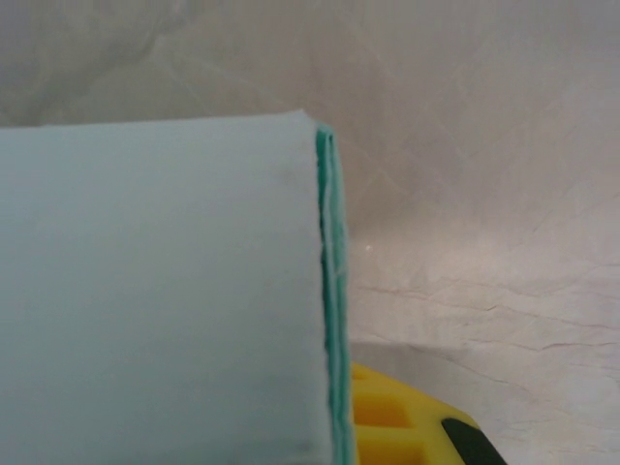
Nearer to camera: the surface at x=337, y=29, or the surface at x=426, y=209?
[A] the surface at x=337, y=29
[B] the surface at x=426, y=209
A
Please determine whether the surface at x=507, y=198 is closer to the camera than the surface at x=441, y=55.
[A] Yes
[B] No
B
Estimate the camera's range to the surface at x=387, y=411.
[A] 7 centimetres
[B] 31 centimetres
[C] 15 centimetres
A
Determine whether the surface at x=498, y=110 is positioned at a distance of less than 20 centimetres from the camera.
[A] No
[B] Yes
B
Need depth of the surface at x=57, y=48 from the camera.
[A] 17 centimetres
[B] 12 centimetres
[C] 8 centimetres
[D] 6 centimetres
C
